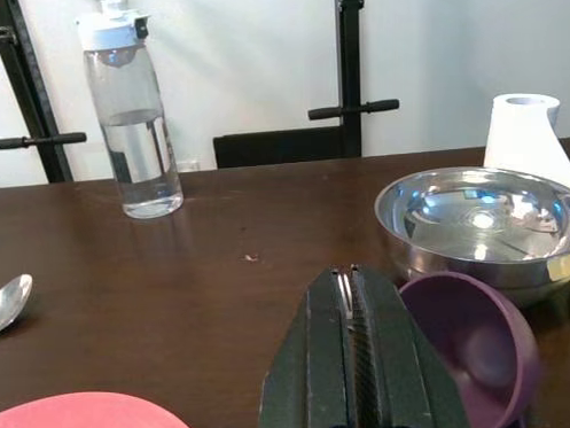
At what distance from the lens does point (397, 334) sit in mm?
79

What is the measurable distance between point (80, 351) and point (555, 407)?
0.341 metres

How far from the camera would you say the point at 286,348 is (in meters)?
0.078

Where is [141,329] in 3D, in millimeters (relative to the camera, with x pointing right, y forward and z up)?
(-120, 389, -97)

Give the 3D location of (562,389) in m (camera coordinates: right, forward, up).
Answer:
(0.175, 0.286, -0.110)

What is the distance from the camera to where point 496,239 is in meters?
0.395

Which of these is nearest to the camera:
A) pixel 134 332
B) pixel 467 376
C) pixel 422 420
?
pixel 422 420

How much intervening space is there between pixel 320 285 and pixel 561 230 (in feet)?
1.103

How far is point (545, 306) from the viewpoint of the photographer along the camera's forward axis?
1.168 ft

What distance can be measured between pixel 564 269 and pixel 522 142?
0.242 metres

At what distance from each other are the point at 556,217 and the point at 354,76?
94.0cm

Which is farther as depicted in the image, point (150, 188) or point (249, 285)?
point (150, 188)

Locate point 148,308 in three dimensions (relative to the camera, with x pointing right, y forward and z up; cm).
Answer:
(-12.2, 41.5, -8.4)

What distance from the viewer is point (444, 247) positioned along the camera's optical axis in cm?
40.0

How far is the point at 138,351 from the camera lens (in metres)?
0.364

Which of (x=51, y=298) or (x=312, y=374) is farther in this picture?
(x=51, y=298)

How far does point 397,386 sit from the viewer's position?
69mm

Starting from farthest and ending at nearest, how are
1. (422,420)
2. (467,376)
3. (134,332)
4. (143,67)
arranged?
(143,67)
(134,332)
(467,376)
(422,420)

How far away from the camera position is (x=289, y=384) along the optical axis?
2.78 inches

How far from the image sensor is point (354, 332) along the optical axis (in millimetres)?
86

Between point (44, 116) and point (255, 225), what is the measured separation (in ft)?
3.615

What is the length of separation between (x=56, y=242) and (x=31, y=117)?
96.7cm

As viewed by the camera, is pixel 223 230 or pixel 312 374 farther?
pixel 223 230
